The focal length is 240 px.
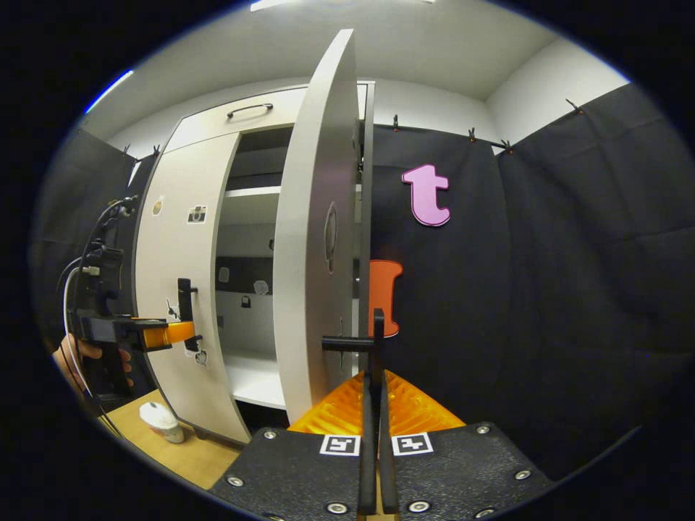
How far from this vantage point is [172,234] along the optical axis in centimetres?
37.8

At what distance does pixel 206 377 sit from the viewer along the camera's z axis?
361 millimetres

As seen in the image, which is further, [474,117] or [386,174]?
[474,117]

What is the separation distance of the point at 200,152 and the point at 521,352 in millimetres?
1326

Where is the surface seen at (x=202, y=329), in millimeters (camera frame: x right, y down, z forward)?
(-280, 145, 362)

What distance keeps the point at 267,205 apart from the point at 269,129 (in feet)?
0.659

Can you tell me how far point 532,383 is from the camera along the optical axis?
597 millimetres

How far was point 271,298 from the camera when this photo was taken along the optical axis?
2.381 ft

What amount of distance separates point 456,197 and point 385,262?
0.447 metres

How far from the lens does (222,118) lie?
1.405 feet

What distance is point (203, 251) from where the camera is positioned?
1.218ft

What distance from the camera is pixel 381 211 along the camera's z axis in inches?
35.46

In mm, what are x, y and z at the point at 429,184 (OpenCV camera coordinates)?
(342, -373, 896)

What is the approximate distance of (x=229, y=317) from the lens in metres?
0.730

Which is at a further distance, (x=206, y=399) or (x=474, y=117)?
(x=474, y=117)

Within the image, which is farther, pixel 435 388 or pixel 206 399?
pixel 435 388

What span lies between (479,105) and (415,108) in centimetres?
61.3

